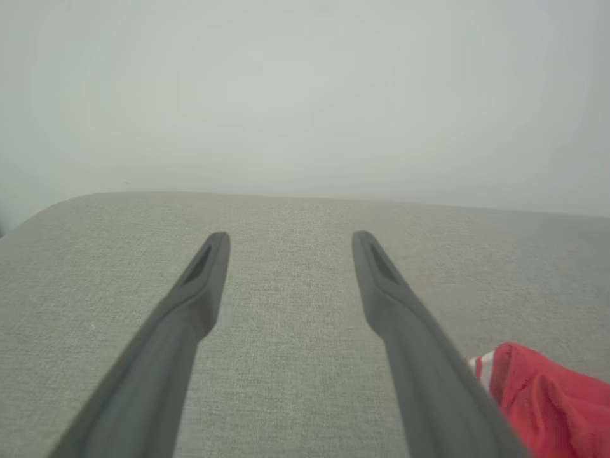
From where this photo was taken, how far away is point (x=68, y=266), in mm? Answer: 306 mm
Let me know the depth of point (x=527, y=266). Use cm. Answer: 33.9 cm
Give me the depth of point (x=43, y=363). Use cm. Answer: 21.8 cm
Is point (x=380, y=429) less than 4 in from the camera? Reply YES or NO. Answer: NO
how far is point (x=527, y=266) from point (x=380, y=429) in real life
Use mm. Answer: 257 mm
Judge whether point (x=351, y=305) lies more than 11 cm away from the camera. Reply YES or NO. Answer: YES
